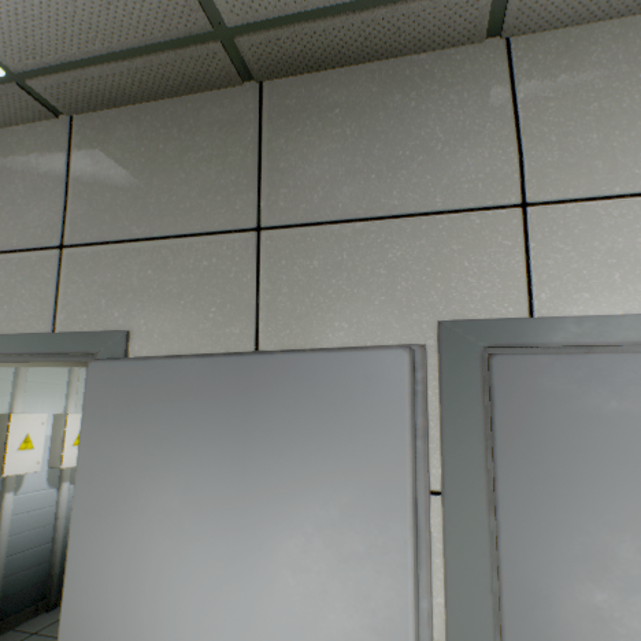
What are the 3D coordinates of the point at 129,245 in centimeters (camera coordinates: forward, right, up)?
(196, -86, 33)

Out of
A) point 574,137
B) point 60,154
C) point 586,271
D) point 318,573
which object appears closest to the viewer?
point 318,573

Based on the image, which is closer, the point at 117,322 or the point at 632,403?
the point at 632,403

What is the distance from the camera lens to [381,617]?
44.6 inches

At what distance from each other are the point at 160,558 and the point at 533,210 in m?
1.77

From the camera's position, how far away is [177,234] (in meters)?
1.91

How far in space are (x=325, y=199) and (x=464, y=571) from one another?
1419 mm

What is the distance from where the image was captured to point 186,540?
1413mm

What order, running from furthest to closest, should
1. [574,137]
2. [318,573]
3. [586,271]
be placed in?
1. [574,137]
2. [586,271]
3. [318,573]

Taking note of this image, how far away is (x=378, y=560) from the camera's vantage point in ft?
3.82

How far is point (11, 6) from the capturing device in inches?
63.9

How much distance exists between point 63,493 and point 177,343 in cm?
342

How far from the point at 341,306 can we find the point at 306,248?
0.28 meters

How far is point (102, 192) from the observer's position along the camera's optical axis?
2057 mm

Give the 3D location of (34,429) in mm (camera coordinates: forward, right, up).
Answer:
(3747, -2499, -956)

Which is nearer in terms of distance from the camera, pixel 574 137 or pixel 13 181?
pixel 574 137

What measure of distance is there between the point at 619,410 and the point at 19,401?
4.31 meters

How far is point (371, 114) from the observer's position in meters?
1.81

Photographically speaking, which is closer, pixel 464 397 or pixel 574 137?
pixel 464 397

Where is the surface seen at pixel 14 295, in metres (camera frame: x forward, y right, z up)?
(2.06, -1.45, 0.12)

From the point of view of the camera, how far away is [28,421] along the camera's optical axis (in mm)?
3686

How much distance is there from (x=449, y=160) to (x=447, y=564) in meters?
1.42

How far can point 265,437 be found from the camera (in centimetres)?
138
